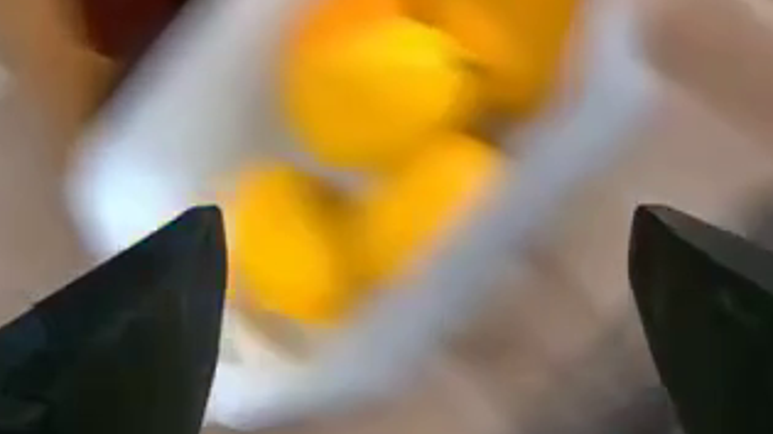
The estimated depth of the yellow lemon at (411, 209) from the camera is 0.27 m.
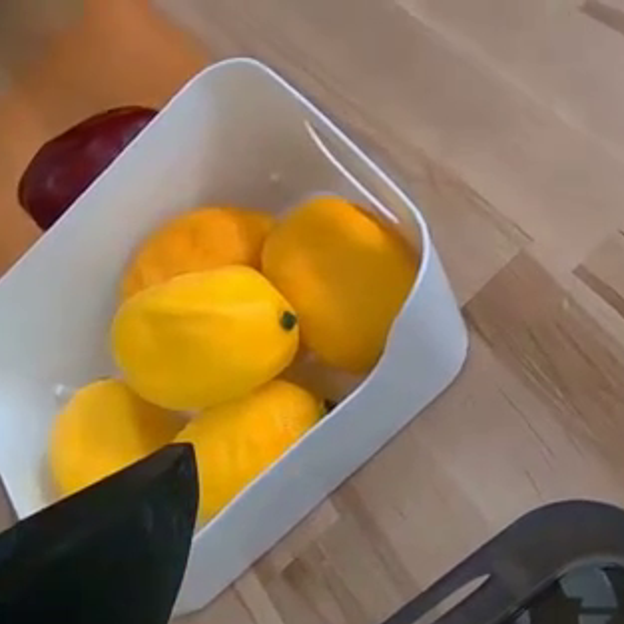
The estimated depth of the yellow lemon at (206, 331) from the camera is 0.21 m.
